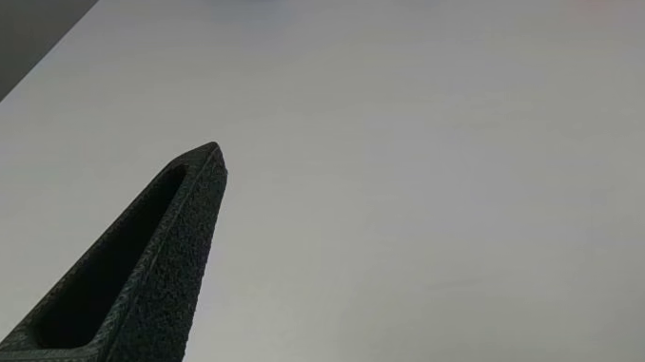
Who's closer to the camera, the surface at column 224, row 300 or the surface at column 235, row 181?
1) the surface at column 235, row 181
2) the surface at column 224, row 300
2)
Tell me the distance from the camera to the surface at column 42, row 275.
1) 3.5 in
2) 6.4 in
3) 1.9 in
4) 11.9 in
4)
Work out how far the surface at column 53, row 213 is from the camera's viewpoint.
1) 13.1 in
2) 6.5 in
1)
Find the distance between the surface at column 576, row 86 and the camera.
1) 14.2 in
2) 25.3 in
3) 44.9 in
1)
